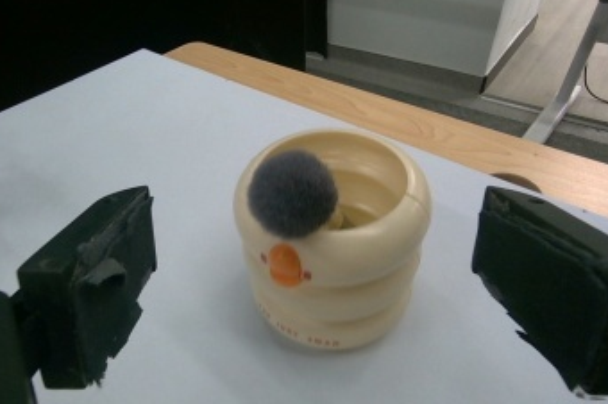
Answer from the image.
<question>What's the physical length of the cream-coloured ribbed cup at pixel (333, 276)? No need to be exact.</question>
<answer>I'd say 12 centimeters.</answer>
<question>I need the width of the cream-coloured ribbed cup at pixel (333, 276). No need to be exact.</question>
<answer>Maybe 9 centimeters.</answer>
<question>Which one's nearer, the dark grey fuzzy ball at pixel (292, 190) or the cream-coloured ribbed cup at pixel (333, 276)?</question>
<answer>The dark grey fuzzy ball is closest.</answer>
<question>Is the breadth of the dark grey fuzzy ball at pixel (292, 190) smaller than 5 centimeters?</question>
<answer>yes</answer>
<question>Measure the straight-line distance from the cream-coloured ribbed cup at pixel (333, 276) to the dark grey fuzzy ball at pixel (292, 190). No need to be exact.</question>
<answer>Roughly 5 centimeters in a straight line.</answer>
